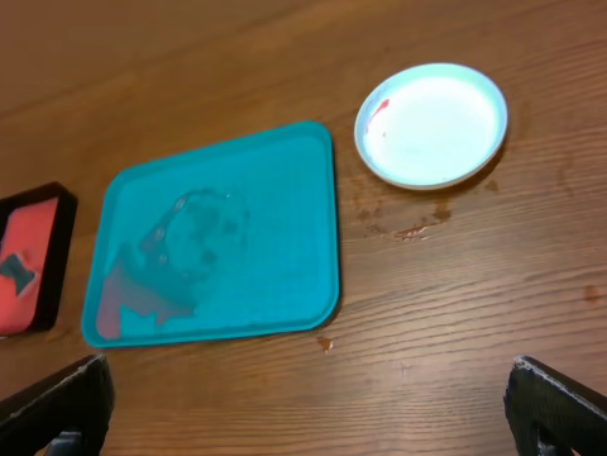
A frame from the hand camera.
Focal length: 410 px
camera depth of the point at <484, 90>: 50.6 cm
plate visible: yes
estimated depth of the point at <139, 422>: 54.1 cm
